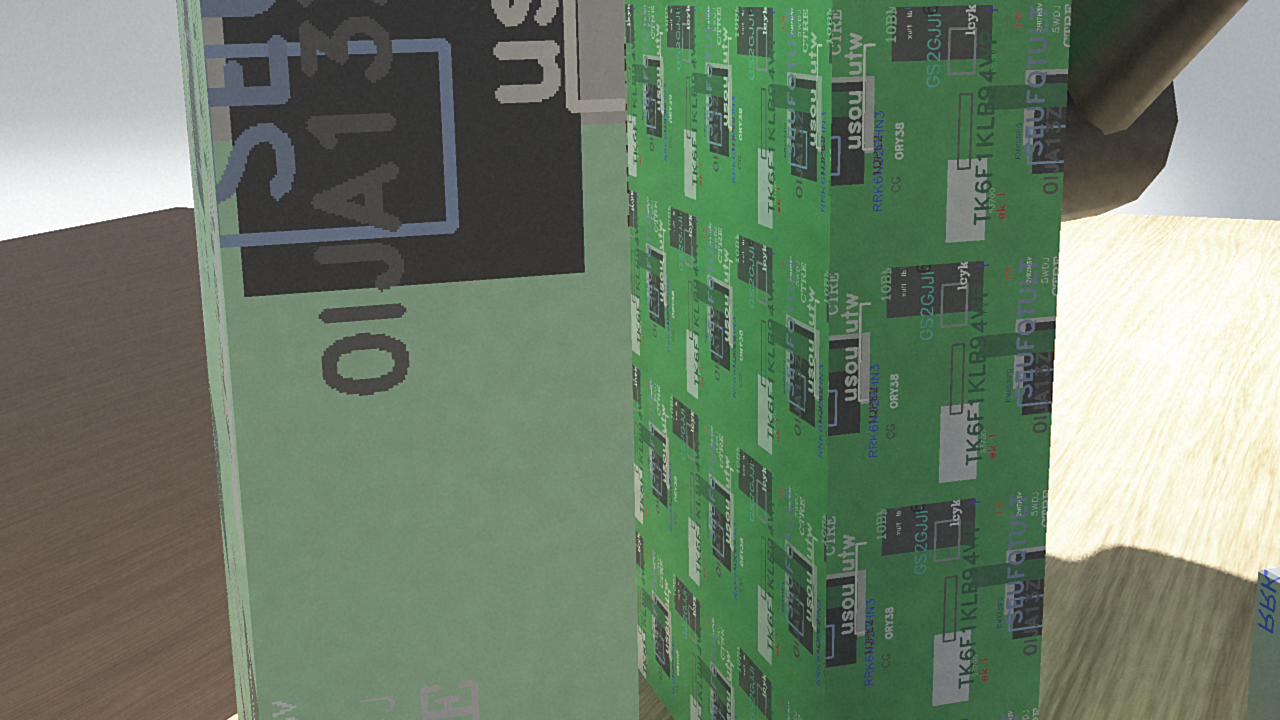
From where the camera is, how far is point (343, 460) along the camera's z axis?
0.660 ft

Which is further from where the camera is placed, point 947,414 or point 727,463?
point 727,463

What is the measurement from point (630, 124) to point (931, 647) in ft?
0.585

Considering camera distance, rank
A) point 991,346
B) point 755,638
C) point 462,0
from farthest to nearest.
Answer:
point 755,638, point 991,346, point 462,0

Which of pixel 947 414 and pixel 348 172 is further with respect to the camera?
pixel 947 414

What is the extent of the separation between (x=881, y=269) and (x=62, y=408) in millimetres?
3287

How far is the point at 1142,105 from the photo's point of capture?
1.823ft

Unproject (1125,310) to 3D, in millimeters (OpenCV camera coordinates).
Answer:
(314, -32, 998)

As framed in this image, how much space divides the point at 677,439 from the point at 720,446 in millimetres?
36

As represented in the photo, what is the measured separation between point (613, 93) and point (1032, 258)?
0.155 m

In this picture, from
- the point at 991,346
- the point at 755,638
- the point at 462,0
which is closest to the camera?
the point at 462,0

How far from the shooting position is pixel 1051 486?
0.655 m

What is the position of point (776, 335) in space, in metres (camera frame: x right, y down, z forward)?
(0.031, -0.005, 0.347)

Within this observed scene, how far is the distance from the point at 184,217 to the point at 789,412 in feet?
20.126

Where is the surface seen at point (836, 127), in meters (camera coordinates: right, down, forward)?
(0.039, -0.046, 0.309)

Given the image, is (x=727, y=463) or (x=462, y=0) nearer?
(x=462, y=0)

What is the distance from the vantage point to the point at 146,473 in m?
2.872

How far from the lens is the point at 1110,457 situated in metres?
0.693

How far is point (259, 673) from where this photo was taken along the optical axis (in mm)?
204

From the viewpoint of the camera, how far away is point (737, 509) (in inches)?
15.06

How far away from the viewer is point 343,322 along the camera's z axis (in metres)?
0.197

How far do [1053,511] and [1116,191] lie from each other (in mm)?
131

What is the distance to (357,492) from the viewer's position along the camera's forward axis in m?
0.203
